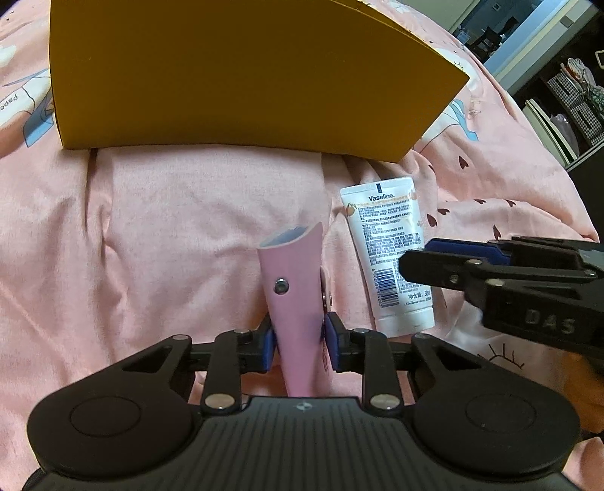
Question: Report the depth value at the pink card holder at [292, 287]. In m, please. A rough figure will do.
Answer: 0.12

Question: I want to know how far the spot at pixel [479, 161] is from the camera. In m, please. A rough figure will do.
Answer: 0.27

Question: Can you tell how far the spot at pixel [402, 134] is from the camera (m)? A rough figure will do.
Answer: 0.23

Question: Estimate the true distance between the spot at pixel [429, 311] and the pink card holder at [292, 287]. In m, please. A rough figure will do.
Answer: 0.12

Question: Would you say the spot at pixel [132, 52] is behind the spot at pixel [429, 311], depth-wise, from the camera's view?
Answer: No.

